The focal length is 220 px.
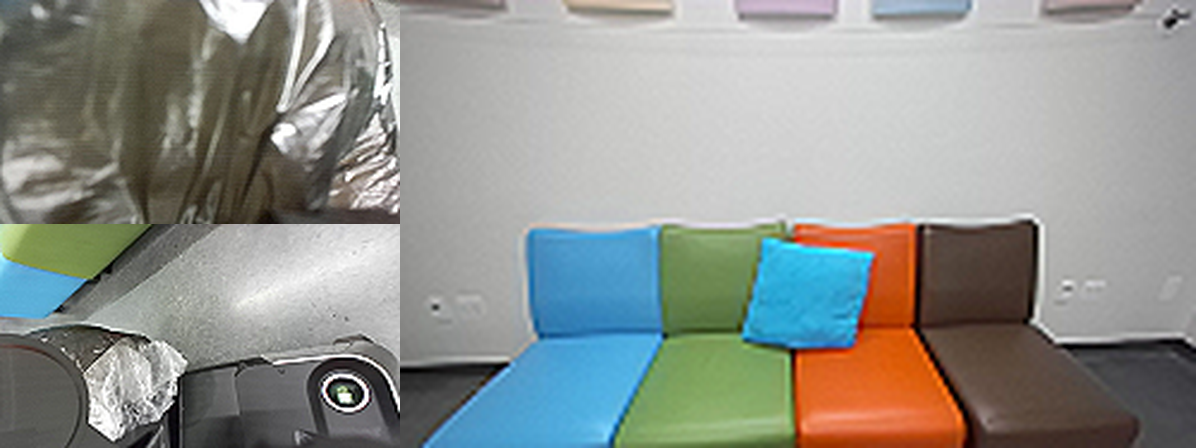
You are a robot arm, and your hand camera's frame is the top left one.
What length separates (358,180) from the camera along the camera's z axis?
5.61 inches

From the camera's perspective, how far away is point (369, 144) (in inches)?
5.73

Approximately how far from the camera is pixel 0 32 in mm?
82

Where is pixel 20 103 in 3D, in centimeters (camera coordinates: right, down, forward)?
(-6.6, -0.3, 7.9)

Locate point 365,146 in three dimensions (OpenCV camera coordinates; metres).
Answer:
(0.111, 0.023, 0.144)

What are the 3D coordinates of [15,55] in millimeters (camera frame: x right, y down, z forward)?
(-67, -20, 78)

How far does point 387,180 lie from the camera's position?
149 millimetres

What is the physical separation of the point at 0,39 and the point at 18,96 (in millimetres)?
24

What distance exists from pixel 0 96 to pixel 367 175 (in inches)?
8.02

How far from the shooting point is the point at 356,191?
5.55 inches

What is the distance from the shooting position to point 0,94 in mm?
80

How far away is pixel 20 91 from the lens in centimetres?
7.9

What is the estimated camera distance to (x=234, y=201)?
0.131m

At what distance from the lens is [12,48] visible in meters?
0.078
